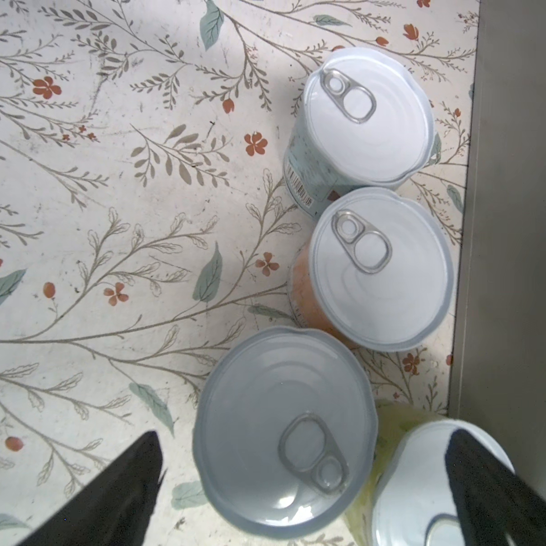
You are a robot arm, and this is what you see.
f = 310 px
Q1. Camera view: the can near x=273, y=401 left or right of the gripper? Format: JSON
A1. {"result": "left"}

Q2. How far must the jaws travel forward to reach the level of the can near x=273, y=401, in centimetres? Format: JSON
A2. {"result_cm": 2.8}

